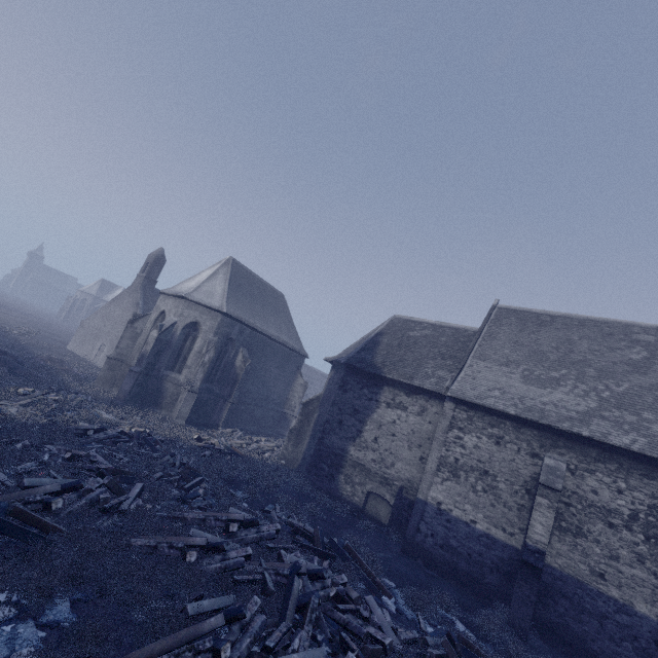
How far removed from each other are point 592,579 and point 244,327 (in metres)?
21.4

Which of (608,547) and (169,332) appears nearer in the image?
(608,547)

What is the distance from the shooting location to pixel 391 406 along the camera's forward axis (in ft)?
56.0

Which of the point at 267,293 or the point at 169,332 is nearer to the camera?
the point at 169,332

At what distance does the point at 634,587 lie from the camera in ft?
33.8

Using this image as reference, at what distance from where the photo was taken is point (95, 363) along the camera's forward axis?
103 ft

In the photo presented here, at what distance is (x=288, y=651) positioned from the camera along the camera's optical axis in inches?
242

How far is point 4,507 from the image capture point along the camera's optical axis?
6.58 m

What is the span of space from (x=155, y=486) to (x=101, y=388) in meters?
13.6

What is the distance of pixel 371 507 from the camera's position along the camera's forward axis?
53.3 ft

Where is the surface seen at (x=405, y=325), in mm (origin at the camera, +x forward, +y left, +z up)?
(21422, -4987, 234)

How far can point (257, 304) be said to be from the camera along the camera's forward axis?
26.2 metres

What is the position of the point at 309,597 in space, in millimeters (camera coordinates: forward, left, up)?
(7461, 431, -6097)

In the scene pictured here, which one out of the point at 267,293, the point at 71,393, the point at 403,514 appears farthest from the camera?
the point at 267,293

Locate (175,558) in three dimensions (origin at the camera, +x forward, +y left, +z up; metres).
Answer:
(7.47, 3.49, -5.22)

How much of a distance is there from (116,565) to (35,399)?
11042mm

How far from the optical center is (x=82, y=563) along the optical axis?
6.45 meters

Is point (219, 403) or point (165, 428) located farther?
point (219, 403)

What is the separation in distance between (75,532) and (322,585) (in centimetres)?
581

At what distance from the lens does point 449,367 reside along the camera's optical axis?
17016 millimetres

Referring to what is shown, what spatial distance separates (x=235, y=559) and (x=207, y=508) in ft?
9.38

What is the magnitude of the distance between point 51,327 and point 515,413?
204ft

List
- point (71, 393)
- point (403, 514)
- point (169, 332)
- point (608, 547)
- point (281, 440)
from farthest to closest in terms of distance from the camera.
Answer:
point (281, 440) > point (169, 332) > point (71, 393) > point (403, 514) > point (608, 547)
